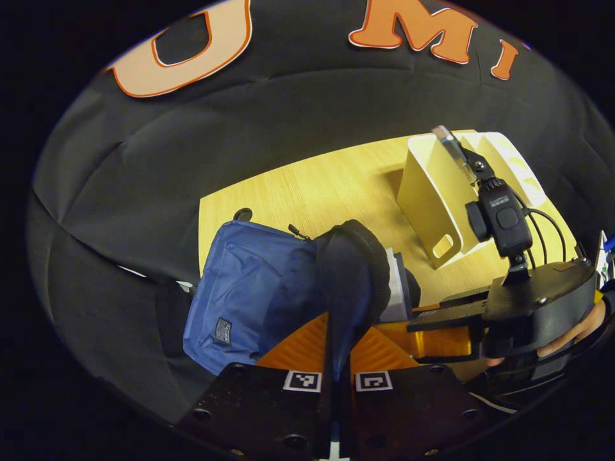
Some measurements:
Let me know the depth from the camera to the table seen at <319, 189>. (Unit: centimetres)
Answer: 52.1 cm
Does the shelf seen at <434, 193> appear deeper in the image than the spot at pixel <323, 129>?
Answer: no
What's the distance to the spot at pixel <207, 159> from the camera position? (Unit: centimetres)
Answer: 44.2 cm
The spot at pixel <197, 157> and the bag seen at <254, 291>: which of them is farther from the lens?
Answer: the spot at pixel <197, 157>
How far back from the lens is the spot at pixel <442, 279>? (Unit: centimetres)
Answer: 34.6 cm
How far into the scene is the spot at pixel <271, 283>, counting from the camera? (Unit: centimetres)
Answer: 32.3 cm
